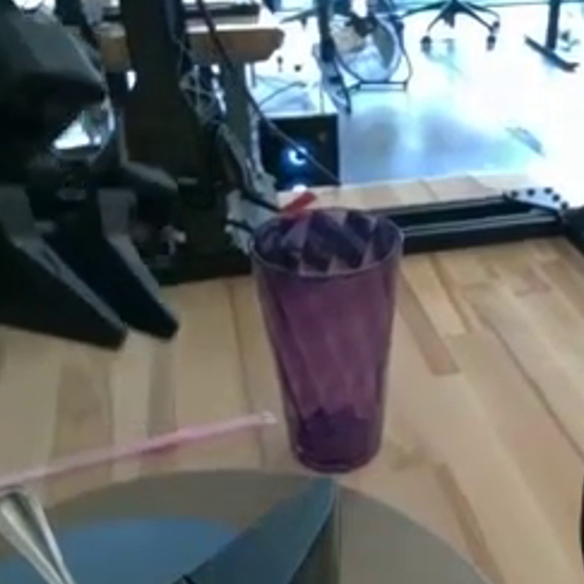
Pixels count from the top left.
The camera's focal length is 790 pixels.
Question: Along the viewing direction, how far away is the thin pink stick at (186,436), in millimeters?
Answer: about 555 millimeters

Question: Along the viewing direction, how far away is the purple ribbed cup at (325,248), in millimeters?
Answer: about 490 millimeters

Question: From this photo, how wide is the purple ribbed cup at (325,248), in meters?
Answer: about 0.072 meters

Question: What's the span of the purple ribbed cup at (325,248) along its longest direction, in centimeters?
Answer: about 16.7 centimeters

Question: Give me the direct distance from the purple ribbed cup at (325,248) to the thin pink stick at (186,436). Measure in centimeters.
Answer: about 17.3 centimeters

